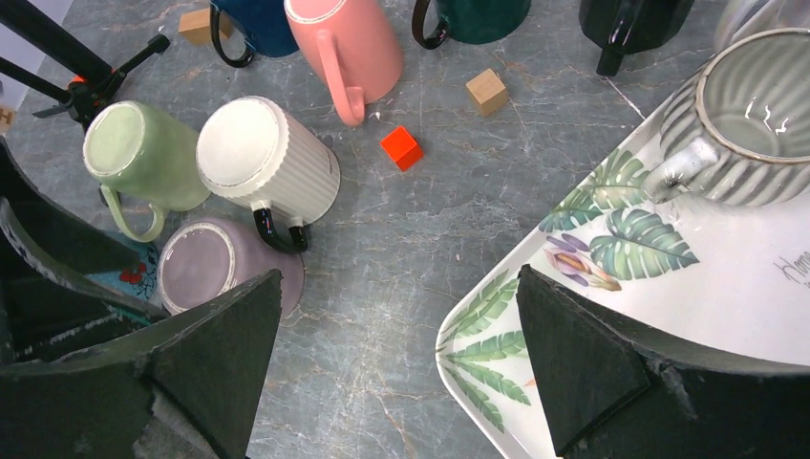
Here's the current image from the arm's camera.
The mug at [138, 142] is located 32.0 cm from the end effector's fingertips.
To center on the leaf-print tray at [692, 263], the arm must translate right.
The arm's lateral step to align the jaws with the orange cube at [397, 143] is 0.3 cm left.
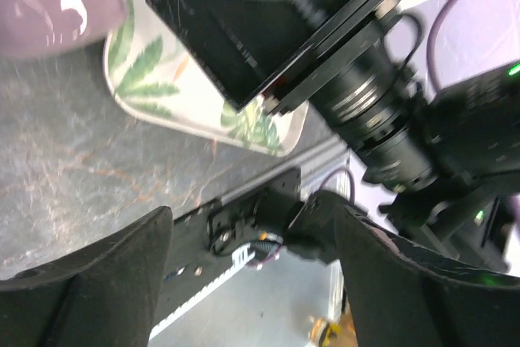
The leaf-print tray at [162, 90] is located 19.9 cm from the end effector's fingertips.
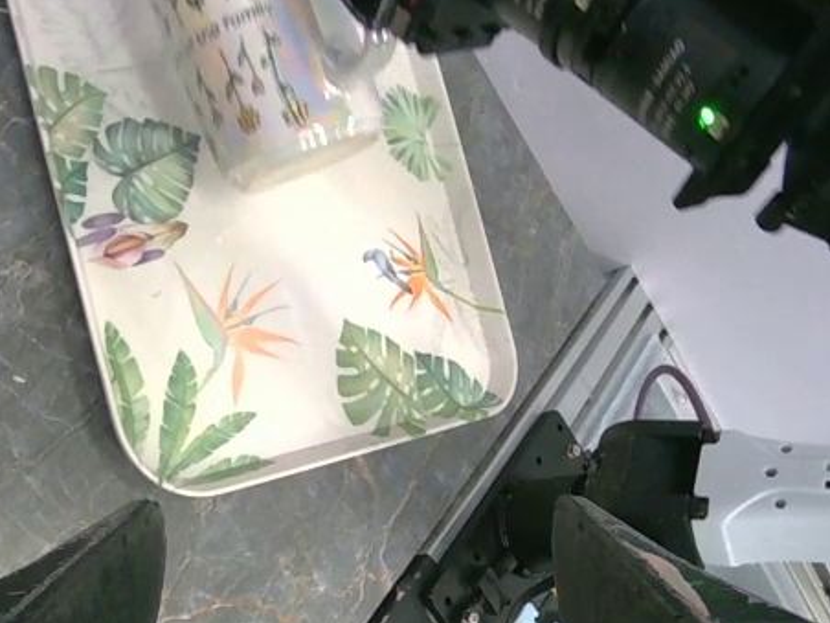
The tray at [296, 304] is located 32.8 cm from the end effector's fingertips.
